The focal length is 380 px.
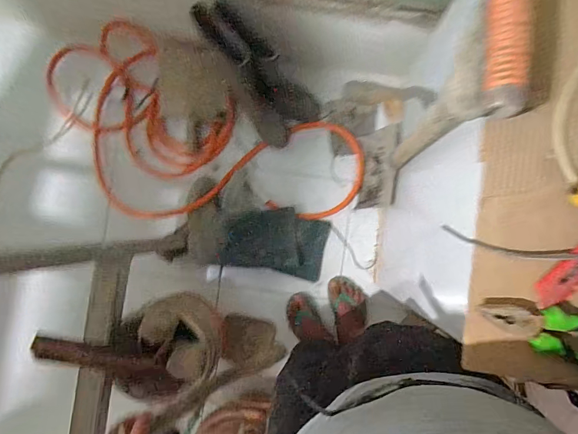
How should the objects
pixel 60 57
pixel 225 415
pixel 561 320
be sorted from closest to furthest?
pixel 561 320, pixel 225 415, pixel 60 57

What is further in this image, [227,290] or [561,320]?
[227,290]

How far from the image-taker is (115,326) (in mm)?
919

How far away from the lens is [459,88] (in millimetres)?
418

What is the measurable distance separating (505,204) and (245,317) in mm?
955

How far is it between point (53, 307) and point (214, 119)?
1004 mm

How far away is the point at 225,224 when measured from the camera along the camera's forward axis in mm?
1242

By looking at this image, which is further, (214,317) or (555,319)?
(214,317)

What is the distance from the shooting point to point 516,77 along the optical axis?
12.45 inches

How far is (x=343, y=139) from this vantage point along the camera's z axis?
4.115ft

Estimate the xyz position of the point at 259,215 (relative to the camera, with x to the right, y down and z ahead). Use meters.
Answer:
(-0.095, -0.001, 1.255)

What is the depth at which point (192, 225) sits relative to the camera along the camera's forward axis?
120.4 cm

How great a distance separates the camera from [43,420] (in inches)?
50.27

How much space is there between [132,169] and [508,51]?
1159 mm

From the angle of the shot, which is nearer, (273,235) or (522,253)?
(522,253)

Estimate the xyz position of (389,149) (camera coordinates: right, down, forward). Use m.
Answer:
(0.308, -0.201, 1.151)

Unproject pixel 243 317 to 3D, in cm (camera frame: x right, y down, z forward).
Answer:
(-14.7, 32.8, 120.2)

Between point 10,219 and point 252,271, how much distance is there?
2.875 feet

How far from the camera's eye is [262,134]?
1.25m

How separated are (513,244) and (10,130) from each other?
5.290 feet

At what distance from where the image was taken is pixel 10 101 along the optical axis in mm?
1401

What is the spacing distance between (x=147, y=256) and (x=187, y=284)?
19.2 centimetres

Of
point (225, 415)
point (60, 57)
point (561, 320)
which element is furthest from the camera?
point (60, 57)
